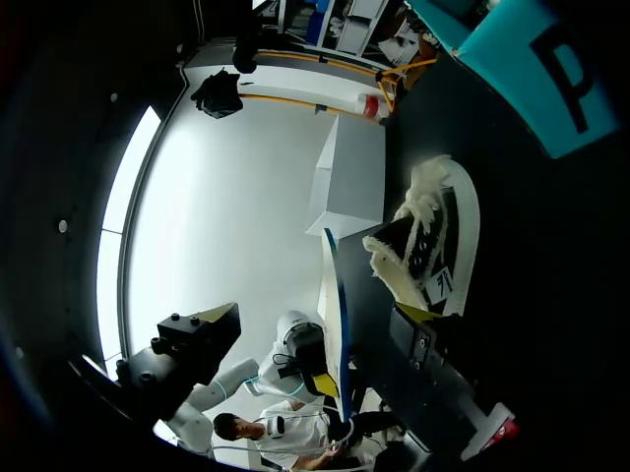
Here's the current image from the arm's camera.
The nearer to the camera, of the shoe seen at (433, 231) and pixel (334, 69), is the shoe seen at (433, 231).
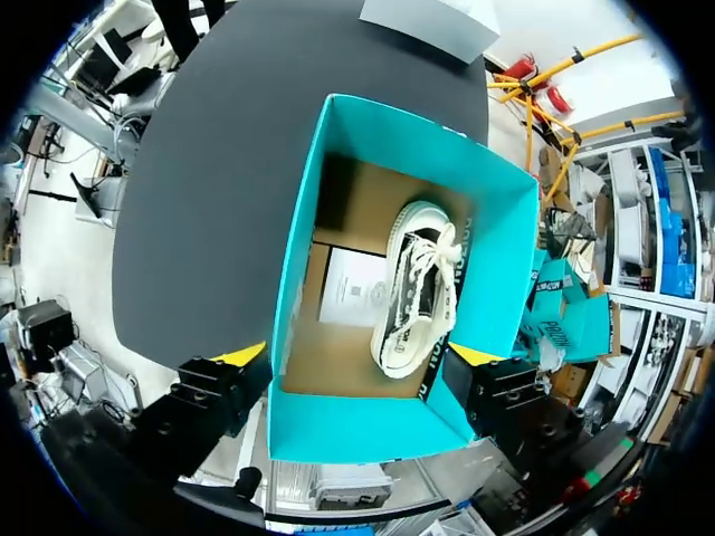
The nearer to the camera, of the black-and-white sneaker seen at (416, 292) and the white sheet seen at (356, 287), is the black-and-white sneaker.
